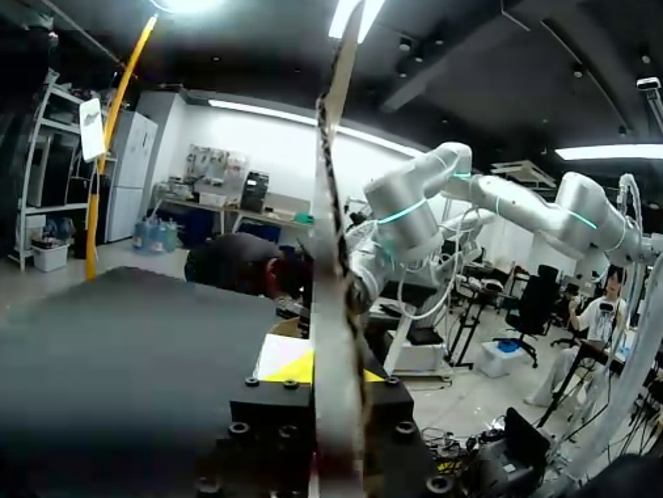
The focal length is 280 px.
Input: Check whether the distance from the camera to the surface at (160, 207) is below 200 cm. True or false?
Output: false
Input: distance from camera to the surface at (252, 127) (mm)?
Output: 4525 mm
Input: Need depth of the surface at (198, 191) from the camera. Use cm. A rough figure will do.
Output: 433 cm
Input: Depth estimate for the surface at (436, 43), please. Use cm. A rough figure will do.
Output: 228 cm
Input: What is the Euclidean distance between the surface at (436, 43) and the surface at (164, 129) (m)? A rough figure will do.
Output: 4.23 m
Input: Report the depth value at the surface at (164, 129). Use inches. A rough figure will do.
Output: 146 in
